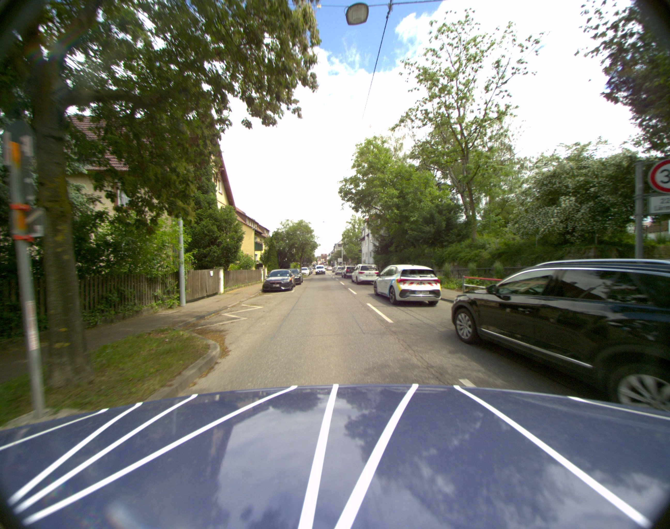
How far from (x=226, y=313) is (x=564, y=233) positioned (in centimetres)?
1450

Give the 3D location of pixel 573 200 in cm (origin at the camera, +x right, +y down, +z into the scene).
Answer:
(946, -264, 938)

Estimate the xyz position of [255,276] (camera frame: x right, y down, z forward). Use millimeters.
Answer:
(-7129, 859, 20745)

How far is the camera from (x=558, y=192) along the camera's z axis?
10649mm

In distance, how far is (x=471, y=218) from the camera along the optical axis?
659 inches

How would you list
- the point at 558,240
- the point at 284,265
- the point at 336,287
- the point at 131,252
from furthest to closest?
the point at 284,265
the point at 336,287
the point at 558,240
the point at 131,252

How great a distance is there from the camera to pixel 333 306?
31.0 feet

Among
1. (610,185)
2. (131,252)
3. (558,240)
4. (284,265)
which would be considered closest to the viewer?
(131,252)

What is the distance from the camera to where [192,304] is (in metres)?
10.7

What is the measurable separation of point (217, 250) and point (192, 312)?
4913mm

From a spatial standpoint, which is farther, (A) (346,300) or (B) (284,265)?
(B) (284,265)

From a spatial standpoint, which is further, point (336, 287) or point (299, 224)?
point (299, 224)

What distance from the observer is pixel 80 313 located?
574cm

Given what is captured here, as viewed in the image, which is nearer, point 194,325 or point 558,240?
point 194,325

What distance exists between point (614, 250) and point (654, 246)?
9.01 ft

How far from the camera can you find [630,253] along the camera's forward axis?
9266 mm

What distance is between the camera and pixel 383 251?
31.7 metres

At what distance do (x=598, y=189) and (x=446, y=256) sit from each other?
9.41 meters

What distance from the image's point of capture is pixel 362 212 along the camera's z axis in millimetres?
27795

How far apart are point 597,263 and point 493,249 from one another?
16.2ft

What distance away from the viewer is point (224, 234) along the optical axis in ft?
45.1

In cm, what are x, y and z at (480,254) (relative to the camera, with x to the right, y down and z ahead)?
(935, -84, 1528)

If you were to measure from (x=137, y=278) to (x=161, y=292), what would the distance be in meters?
1.23
